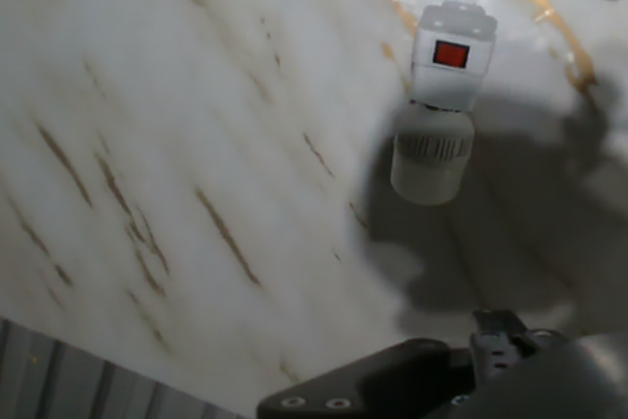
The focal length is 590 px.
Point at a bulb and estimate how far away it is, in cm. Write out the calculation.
Position in the image: (435, 132)
Edges: (395, 149), (466, 163)
Span in the image = √((466 - 395)² + (163 - 149)²) = 72 px
Real span ≈ 4.5 cm
Distance from the camera = focal length × real span / span in the image = 590 × 4.5 / 72 = 36.9 cm
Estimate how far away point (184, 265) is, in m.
0.456
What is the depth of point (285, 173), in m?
0.429
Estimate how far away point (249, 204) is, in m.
0.438
